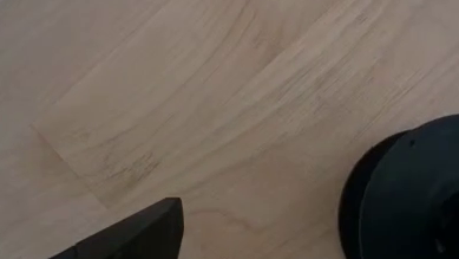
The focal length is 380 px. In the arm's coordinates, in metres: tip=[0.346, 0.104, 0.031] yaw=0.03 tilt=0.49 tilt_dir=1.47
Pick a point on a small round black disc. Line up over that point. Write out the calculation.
Small round black disc: pixel (405, 217)
Where the gripper would land: (301, 212)
Gap right in the picture: about 0.026 m
Gap up in the picture: about -0.001 m
Picture right, in the arm's axes = (cos(yaw), sin(yaw)) = (cos(0.03), sin(0.03)) = (1.000, 0.030)
Picture up, in the arm's axes = (-sin(yaw), cos(yaw)) = (-0.030, 1.000)
Move = gap right * picture right + gap up * picture up = 0.026 * (1.000, 0.030) + (-0.001) * (-0.030, 1.000) = (0.026, 0.000) m
New position = tip + move = (0.346, 0.104) + (0.026, 0.000) = (0.372, 0.104) m
Distance to move = sqrt(0.026^2 + 0.000^2) = 0.026 m
Lined up before moving (within 0.02 m)? 0.026 >= 0.02, so no
